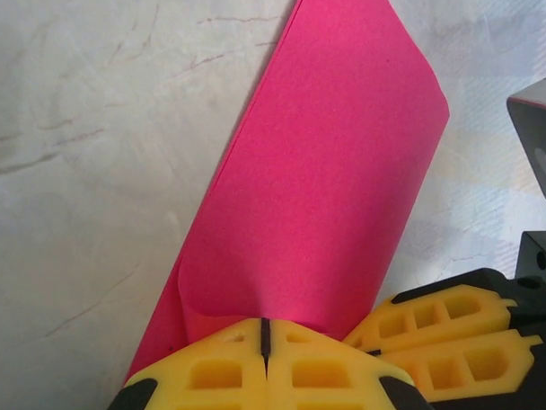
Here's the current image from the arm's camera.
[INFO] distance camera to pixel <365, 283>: 13.3 centimetres
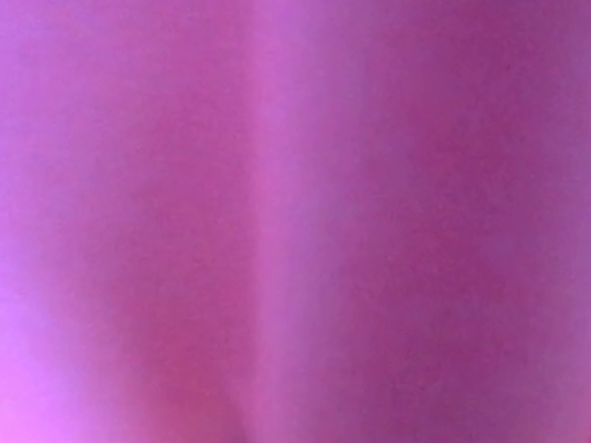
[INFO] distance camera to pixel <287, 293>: 7.7 centimetres
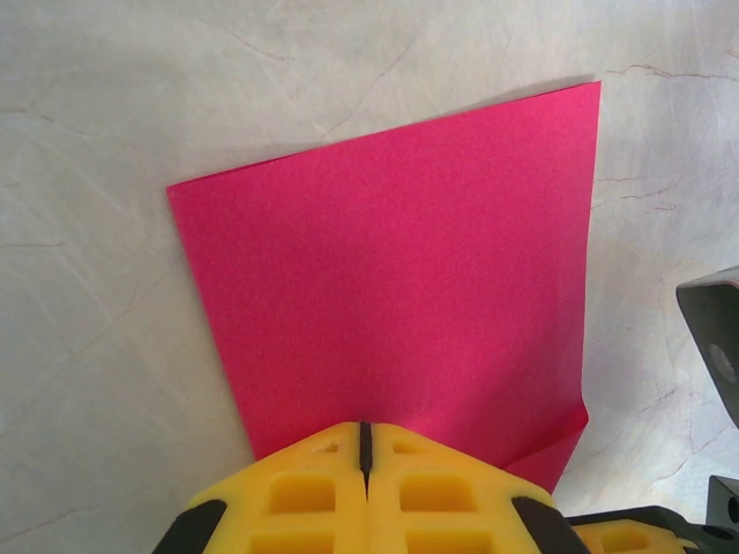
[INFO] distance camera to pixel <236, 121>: 6.5 centimetres
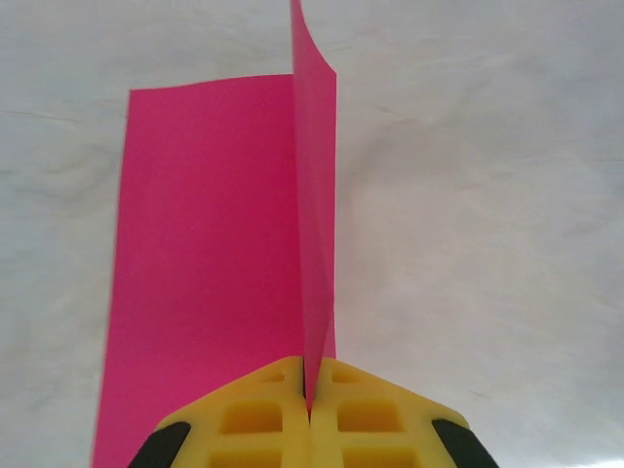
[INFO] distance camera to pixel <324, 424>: 6.3 centimetres
